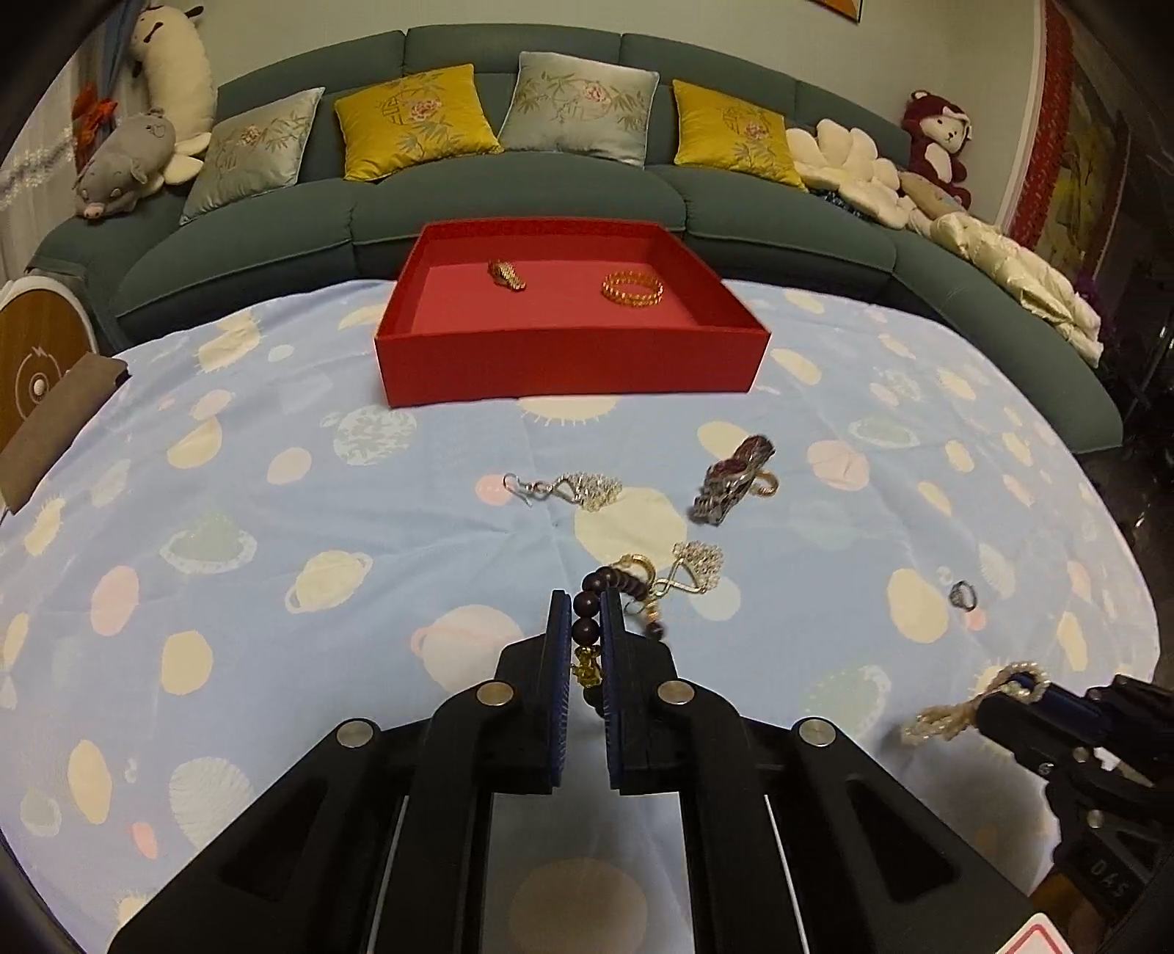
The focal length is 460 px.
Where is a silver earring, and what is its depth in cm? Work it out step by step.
Location: (588, 492)
Opposite edges: (503, 485), (618, 495)
Span in pixels = sqrt((618 - 503)^2 + (495 - 485)^2) = 115 px
Real span: about 5.8 cm
Depth = focal length * real span / span in pixels = 460 * 5.8 / 115 = 23.2 cm
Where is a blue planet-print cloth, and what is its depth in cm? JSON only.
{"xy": [254, 558], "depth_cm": 18.1}
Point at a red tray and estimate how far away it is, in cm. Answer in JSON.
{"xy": [454, 336], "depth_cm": 22.9}
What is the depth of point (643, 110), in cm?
96.7
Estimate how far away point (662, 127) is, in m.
1.058
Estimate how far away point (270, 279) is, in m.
0.705
